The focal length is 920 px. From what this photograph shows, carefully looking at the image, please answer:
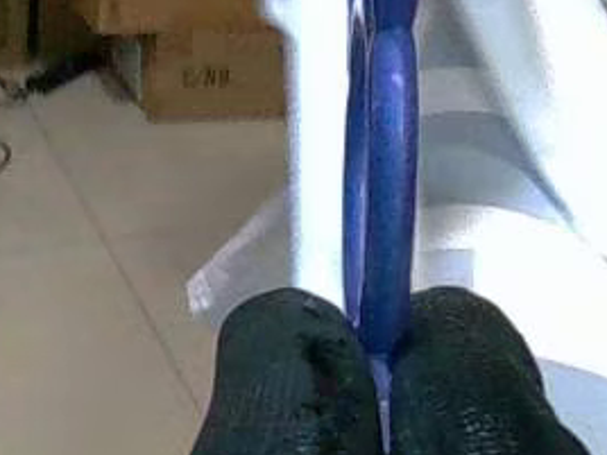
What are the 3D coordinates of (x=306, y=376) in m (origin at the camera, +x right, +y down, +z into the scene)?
(0.000, 0.012, 0.074)

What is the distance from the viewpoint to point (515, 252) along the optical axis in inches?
5.66

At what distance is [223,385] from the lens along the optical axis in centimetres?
7.7

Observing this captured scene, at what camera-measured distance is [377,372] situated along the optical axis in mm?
88

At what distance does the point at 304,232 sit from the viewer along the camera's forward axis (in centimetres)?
11.4

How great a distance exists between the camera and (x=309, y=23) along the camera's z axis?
0.426 ft

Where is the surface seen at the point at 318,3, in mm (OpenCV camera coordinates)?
(2, -32, 130)

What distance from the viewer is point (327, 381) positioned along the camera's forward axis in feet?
0.245

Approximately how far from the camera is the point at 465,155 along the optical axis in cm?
14.8

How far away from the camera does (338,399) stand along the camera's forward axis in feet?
0.239

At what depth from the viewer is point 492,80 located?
0.490 ft

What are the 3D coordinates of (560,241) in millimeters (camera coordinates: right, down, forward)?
(42, 2, 147)
